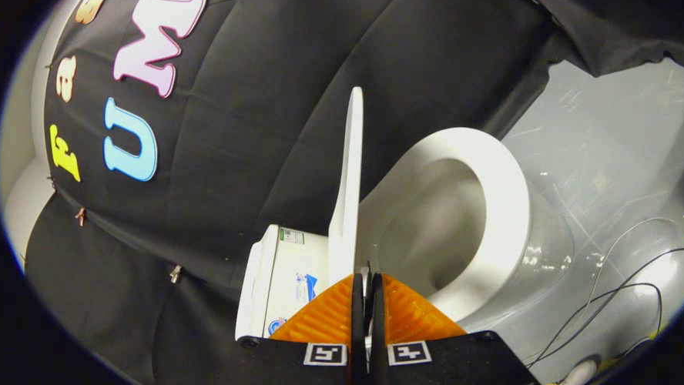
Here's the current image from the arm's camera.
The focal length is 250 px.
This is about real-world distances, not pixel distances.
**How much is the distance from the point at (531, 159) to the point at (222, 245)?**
Around 1.231m

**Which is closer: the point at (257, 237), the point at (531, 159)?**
The point at (531, 159)

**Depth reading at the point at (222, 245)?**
Around 1.010m

